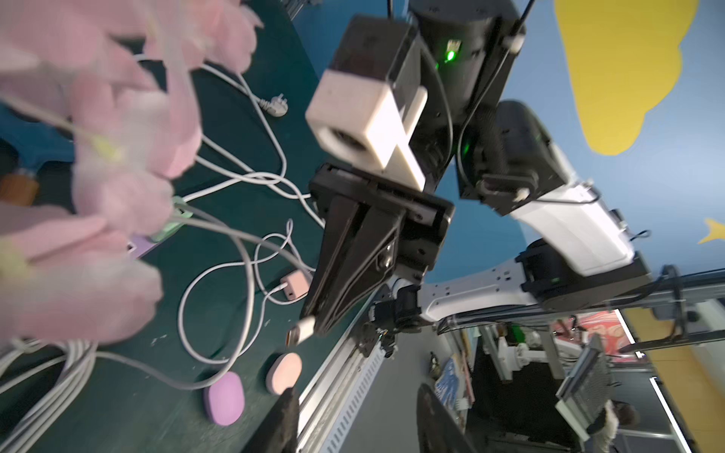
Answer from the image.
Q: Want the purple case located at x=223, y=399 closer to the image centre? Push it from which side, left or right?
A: left
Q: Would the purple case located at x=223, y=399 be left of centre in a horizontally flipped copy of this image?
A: no
